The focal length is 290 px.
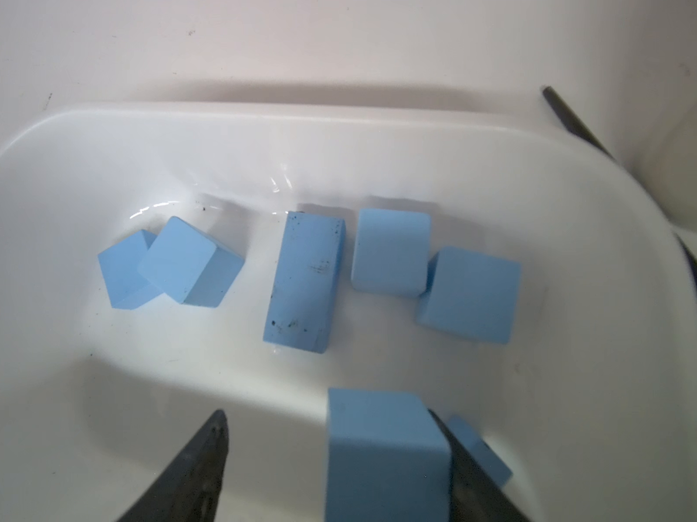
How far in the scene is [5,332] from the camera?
0.377 feet

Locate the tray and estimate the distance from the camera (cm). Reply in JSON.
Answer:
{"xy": [42, 135], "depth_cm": 10.6}

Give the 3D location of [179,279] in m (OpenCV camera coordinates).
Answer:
(-0.076, 0.008, 0.125)

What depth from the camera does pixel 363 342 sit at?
0.471 feet

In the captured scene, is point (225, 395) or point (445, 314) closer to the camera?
point (445, 314)

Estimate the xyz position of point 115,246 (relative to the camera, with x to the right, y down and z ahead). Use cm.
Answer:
(-12.6, -0.7, 14.6)

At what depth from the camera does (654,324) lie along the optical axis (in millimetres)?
88

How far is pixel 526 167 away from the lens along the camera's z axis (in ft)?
0.313

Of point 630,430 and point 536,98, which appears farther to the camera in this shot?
point 536,98

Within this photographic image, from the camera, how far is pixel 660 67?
0.533 feet

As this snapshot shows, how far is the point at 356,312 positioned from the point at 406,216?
5.1 cm

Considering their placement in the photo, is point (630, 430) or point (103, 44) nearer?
point (630, 430)

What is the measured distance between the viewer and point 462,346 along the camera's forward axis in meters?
0.140

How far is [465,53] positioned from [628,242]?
135 mm

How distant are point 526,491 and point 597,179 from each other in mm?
114

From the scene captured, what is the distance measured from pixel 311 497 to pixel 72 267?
15.7 centimetres

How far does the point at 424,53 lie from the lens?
6.91 inches

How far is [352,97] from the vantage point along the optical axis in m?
0.173
